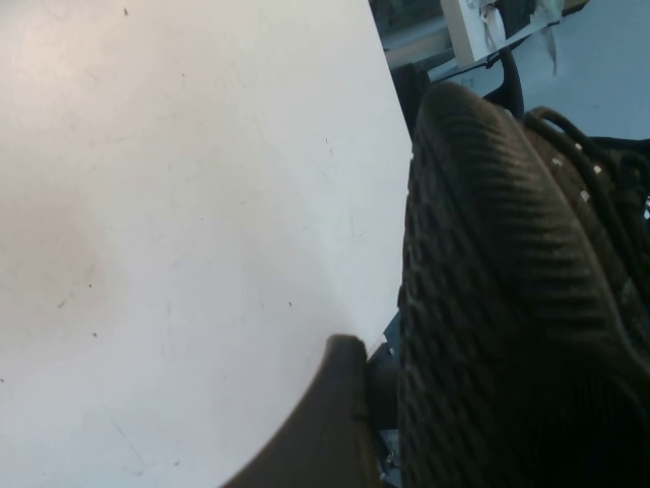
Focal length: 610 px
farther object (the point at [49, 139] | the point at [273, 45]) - The point at [273, 45].
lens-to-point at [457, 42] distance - 1085 mm.
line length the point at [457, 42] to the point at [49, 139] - 916 mm.
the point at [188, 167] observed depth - 394 mm.
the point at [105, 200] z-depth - 334 mm.
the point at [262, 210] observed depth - 453 mm.
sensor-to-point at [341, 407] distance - 66 mm.
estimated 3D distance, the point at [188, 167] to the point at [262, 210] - 76 mm.
